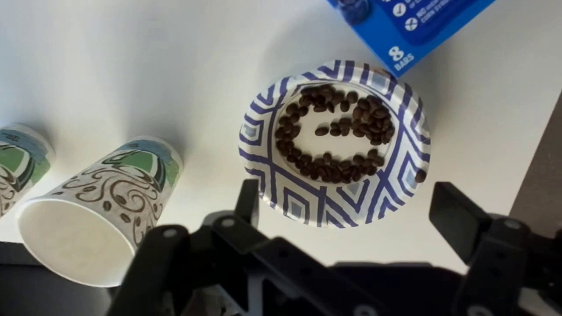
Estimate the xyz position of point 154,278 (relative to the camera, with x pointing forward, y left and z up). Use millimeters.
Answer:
(87, 35, -32)

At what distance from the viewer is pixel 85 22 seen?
9.98 inches

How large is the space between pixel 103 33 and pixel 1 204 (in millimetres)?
164

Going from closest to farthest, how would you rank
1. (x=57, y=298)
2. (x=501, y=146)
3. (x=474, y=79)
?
(x=474, y=79) → (x=501, y=146) → (x=57, y=298)

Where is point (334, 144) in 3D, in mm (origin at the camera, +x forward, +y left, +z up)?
(277, -44, 13)

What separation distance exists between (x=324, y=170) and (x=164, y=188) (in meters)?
0.14

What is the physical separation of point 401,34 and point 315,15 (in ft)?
0.21

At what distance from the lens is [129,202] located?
0.747 ft

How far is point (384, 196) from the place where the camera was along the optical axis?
0.26m

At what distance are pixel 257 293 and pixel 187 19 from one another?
0.701 ft

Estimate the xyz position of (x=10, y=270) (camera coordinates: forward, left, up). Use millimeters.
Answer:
(915, 774, -316)

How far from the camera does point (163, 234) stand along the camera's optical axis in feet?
0.35

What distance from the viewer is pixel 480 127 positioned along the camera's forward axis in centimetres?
25.3

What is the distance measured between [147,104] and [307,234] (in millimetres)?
203

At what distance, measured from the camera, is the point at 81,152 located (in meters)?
0.33

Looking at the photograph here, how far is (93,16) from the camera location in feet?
0.82

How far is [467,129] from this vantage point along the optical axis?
0.26m

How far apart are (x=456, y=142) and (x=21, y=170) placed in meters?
0.37

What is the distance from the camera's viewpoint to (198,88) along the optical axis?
0.27m

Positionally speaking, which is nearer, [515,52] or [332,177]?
[515,52]

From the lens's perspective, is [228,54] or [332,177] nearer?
[228,54]

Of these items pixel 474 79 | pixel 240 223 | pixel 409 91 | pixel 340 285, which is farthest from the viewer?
pixel 474 79
